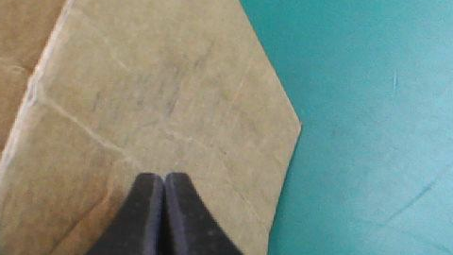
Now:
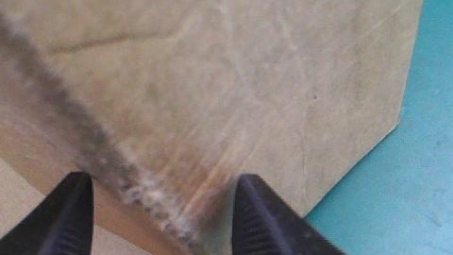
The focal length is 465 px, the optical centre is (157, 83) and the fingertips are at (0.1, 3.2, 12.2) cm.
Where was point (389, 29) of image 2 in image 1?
[251, 81]
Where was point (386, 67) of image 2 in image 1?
[265, 101]
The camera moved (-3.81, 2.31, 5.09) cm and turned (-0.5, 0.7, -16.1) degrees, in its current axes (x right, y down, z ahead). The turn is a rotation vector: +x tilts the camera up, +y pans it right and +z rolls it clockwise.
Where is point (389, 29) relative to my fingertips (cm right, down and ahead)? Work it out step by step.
Match in image 1: (251, 81)
Lens distortion: small
Without the rotation = (251, 81) rotated by (0.5, -0.7, 16.1) degrees = (243, 102)
Parallax in x = 243 - 389 = -146 px
Pixels from centre = 243 - 157 = 86 px
Depth = (focal length · move right - pixels from centre · move ahead) / parallax = (465 · (-3.81) - 86 · 5.09) / (-146) = (-1771.65 - 437.74) / (-146) = -2209.39 / (-146) = 15.1 cm
Right of the camera = (x - centre x) · depth / focal length = (389 - 157) · 15.1 / 465 = 7.5 cm
Down from the camera = (y - centre y) · depth / focal length = (29 - 83) · 15.1 / 465 = -1.8 cm
From the fingertips = (right, down, depth) - fingertips = (7.5, -1.8, 15.1) - (0.1, 3.2, 12.2) = (7.4, -5.0, 2.9) cm
Would closing now pinch that exact spot? no
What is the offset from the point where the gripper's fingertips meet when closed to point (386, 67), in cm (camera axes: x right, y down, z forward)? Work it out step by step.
Match in image 1: (265, 101)
Lens distortion: small
Without the rotation = (265, 101) rotated by (0.5, -0.7, 16.1) degrees = (250, 125)
Parallax in x = 250 - 386 = -136 px
Pixels from centre = 250 - 157 = 93 px
Depth = (focal length · move right - pixels from centre · move ahead) / parallax = (465 · (-3.81) - 93 · 5.09) / (-136) = (-1771.65 - 473.37) / (-136) = -2245.02 / (-136) = 16.5 cm
Right of the camera = (x - centre x) · depth / focal length = (386 - 157) · 16.5 / 465 = 8.1 cm
Down from the camera = (y - centre y) · depth / focal length = (67 - 83) · 16.5 / 465 = -0.6 cm
From the fingertips = (right, down, depth) - fingertips = (8.1, -0.6, 16.5) - (0.1, 3.2, 12.2) = (8.0, -3.8, 4.3) cm
Would closing now pinch that exact spot? no
